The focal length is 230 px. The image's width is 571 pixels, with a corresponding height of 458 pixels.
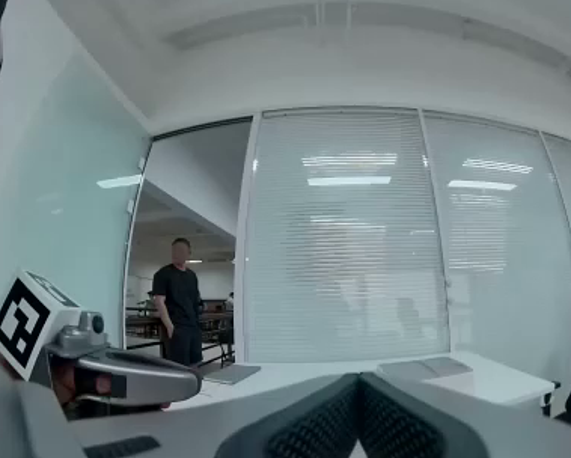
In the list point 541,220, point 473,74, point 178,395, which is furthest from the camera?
point 473,74

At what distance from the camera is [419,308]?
95.2 cm

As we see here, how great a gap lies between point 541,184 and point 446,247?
990 mm

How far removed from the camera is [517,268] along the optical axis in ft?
2.777

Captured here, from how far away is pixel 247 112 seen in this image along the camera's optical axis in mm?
1626

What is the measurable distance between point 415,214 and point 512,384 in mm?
953

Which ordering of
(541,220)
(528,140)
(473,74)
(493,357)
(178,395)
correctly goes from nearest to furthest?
(178,395), (493,357), (541,220), (528,140), (473,74)

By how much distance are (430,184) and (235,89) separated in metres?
1.604

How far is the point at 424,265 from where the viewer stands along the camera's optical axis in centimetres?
101.5

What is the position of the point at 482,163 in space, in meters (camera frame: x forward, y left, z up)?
(1.106, -1.226, 0.490)

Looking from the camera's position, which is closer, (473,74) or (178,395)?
(178,395)

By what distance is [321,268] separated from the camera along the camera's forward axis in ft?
3.755

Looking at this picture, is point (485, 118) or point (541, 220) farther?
point (485, 118)

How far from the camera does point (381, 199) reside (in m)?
1.193

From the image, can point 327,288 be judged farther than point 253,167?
No

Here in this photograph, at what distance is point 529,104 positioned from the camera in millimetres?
1160

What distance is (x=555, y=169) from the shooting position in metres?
0.935

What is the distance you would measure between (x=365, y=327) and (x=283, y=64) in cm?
204.3

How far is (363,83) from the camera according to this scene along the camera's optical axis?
1512 millimetres

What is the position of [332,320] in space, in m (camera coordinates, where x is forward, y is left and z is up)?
(1.048, -0.216, -0.449)

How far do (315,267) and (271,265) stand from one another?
0.231 m

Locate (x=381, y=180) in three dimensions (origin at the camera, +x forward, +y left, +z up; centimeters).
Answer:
(123.3, -53.9, 29.9)

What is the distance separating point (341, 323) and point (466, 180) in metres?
1.147
